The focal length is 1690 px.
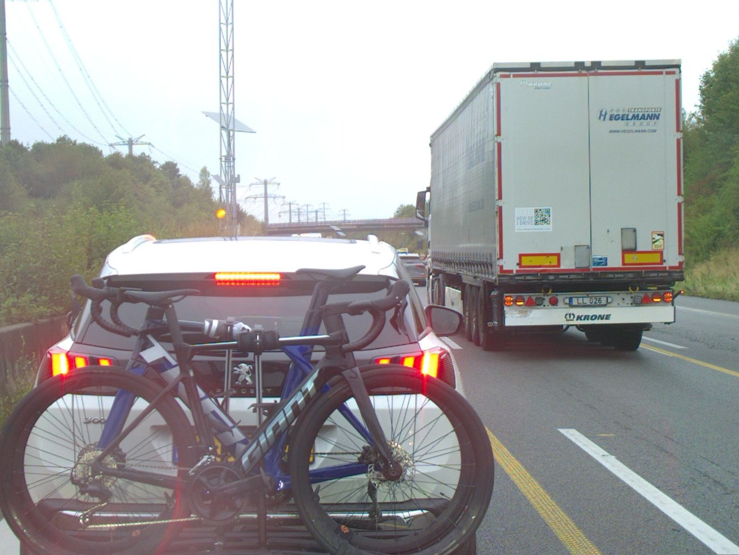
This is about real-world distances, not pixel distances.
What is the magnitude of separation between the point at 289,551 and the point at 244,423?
764 millimetres

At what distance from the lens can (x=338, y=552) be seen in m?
5.50

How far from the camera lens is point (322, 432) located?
18.1 feet

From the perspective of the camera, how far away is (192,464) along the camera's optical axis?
20.0 ft

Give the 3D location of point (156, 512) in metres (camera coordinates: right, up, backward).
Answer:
(-0.77, -0.85, -6.14)

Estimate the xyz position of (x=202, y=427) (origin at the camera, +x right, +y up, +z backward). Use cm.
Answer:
(-59, -53, -595)

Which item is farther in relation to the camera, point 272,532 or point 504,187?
point 504,187

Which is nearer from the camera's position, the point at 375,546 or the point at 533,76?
the point at 375,546

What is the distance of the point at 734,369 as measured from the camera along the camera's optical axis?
21.9 m

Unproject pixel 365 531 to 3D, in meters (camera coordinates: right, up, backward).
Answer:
(-0.01, -0.91, -6.11)

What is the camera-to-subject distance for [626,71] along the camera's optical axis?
2259 centimetres

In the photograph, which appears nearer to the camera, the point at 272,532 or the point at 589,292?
the point at 272,532

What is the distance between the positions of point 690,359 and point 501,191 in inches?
147

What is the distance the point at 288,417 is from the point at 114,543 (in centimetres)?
87

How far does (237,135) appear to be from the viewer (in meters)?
64.9

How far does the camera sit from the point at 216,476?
5.57 meters

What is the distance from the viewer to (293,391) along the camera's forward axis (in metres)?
5.74

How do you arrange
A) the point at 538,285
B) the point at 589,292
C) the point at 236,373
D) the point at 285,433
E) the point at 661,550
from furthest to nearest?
the point at 589,292 > the point at 538,285 > the point at 661,550 > the point at 236,373 > the point at 285,433

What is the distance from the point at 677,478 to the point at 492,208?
14.2m

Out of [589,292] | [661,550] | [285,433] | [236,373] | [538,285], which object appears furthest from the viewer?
[589,292]

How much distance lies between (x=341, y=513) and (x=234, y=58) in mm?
59705

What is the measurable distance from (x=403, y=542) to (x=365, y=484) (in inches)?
18.2

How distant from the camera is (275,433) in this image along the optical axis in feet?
18.3
